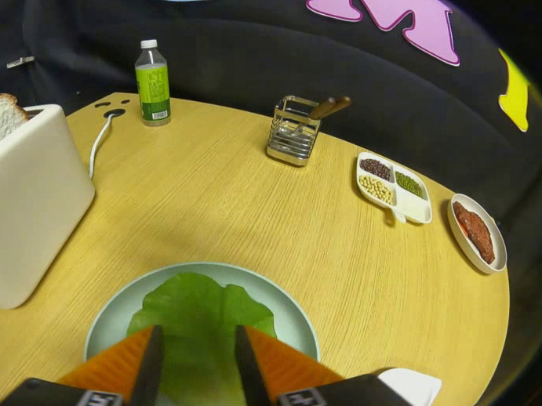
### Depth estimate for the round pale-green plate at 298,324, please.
8.5 inches

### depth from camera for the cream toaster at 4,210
5.2 inches

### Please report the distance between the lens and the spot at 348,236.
13.6 inches

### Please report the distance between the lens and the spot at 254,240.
12.2 inches

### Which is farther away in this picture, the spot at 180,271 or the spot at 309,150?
the spot at 309,150

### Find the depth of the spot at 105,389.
2.2 inches

